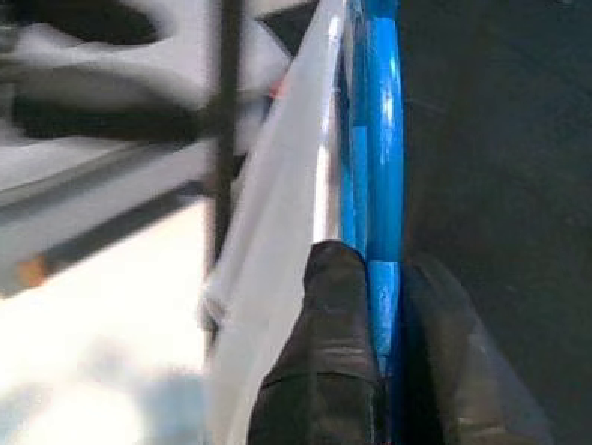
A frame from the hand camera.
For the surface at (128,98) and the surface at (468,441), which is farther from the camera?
The surface at (128,98).
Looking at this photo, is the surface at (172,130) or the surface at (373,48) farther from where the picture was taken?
The surface at (172,130).
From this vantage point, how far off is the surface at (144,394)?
90.8 cm.
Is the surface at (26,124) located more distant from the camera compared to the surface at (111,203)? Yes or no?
No.
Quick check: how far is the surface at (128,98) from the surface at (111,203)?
74.9 cm.
